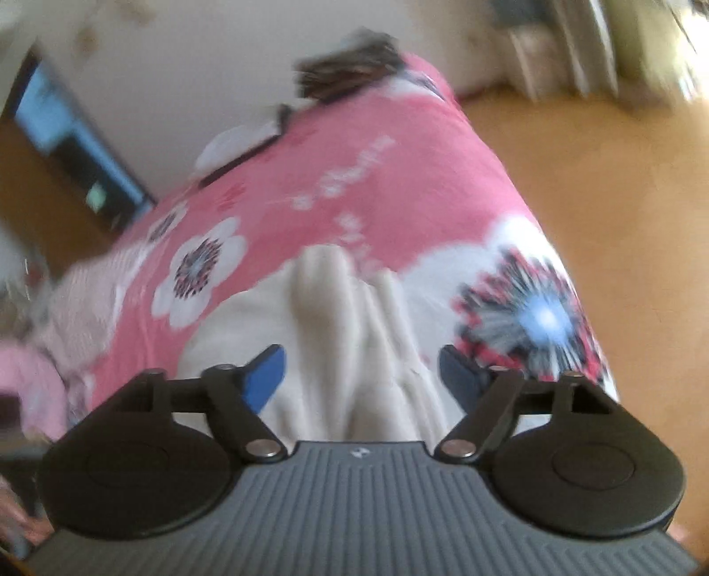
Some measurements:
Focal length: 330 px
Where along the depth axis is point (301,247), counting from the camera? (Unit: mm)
405 millimetres
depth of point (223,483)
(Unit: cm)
4.5 centimetres
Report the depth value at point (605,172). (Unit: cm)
88.3 centimetres
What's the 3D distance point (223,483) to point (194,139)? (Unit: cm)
203.9 centimetres
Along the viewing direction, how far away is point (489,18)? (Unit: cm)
122.1 centimetres
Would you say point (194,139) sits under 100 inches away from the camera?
yes
